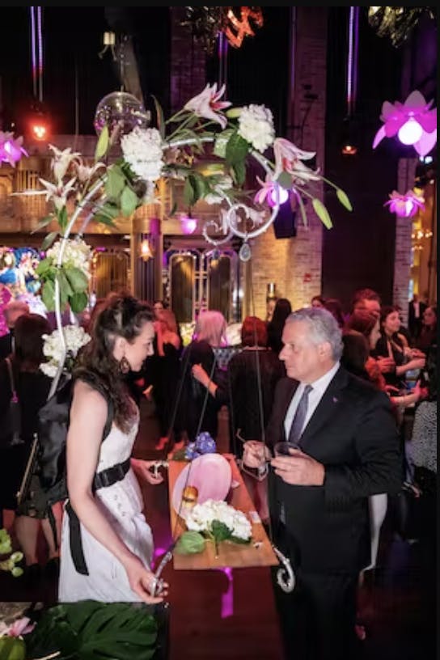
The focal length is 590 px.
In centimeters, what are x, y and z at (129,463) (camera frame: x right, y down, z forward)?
(-34, 50, 223)

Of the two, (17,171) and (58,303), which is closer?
(58,303)

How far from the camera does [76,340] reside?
2133 mm

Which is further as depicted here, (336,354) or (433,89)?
(433,89)

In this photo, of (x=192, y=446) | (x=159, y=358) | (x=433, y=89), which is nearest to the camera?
(x=192, y=446)

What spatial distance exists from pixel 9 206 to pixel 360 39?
7.07m

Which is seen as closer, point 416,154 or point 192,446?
point 192,446

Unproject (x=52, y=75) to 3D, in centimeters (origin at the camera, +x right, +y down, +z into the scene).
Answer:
(-324, -494, 1155)

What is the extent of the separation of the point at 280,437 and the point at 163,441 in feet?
13.7

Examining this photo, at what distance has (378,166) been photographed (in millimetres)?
10078

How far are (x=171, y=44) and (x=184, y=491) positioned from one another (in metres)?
10.2

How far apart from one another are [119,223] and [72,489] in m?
10.00

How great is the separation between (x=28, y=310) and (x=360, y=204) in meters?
6.48

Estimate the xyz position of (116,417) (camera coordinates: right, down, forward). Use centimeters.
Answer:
(-36, 30, 204)

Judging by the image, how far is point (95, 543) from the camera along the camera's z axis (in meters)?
2.08

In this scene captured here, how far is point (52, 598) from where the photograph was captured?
11.0 feet

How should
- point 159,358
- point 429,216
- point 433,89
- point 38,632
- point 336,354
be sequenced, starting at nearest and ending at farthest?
point 38,632, point 336,354, point 159,358, point 433,89, point 429,216

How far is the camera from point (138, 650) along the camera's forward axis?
4.83ft

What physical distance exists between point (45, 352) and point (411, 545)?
128 inches

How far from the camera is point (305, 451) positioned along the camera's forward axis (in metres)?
2.29

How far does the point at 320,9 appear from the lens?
9969 millimetres

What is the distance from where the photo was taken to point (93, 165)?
1983 millimetres

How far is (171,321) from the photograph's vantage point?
20.8 feet
